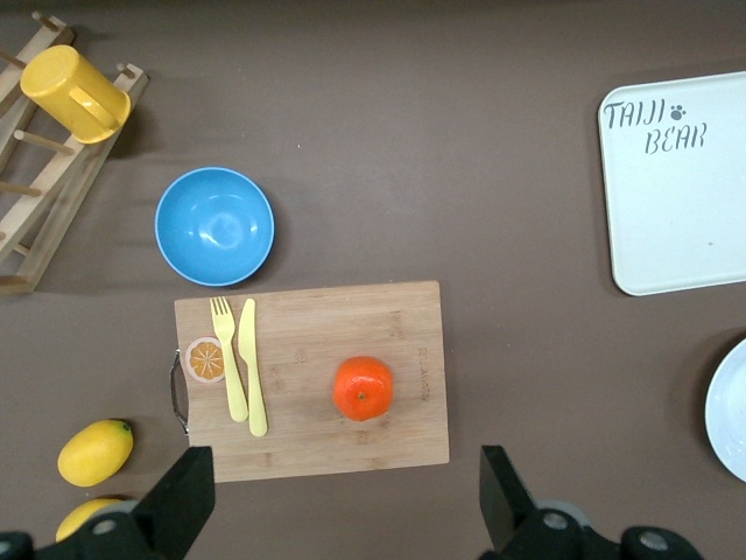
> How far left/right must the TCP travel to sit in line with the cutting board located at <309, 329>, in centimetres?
I need to move sideways to line up with the cutting board located at <309, 329>, and the move is 7.4 centimetres to the left.
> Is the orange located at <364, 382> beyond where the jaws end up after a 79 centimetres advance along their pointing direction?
no
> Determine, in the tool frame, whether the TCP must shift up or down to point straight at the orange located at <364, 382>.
In gripper coordinates, the vertical direction toward the orange located at <364, 382> is down.
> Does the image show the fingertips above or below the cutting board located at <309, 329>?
The fingertips appear below the cutting board located at <309, 329> in the image.
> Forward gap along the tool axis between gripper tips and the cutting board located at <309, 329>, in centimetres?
The fingertips would come level with the cutting board located at <309, 329> after a forward move of 39.8 centimetres.
